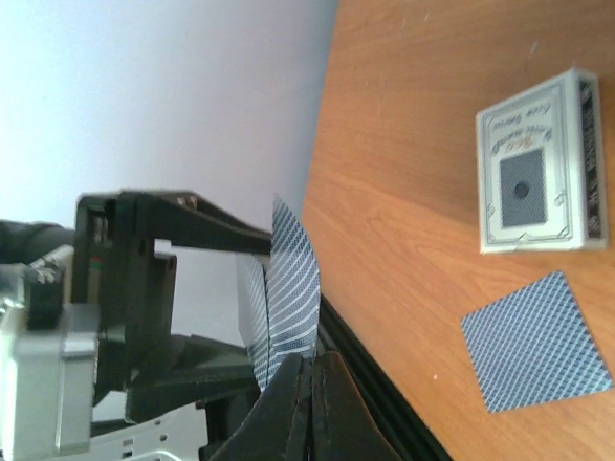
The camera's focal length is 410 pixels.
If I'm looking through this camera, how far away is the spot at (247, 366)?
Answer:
About 21.7 centimeters.
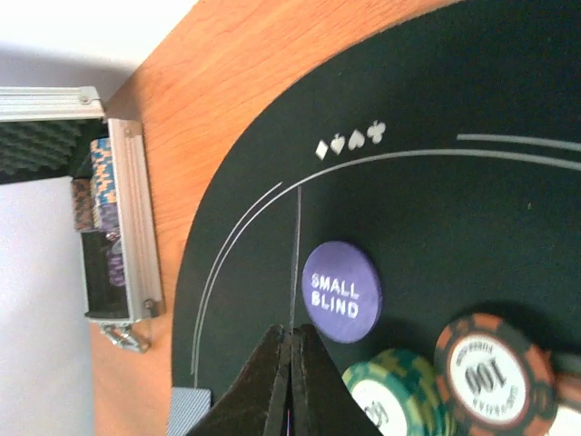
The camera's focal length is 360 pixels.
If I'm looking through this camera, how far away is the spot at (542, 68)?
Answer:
About 10.5 centimeters.
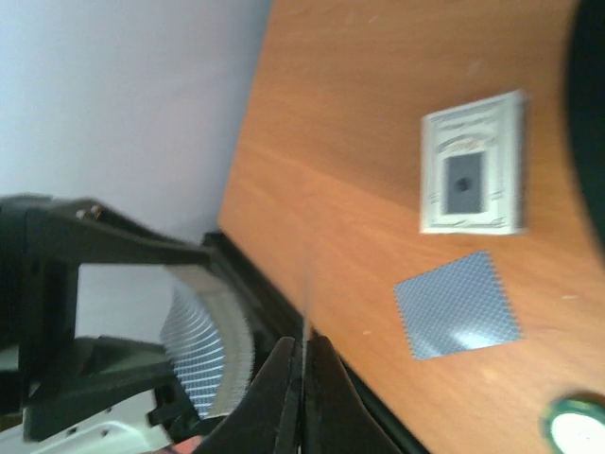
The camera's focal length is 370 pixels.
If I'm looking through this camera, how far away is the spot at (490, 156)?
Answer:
About 23.4 centimeters.
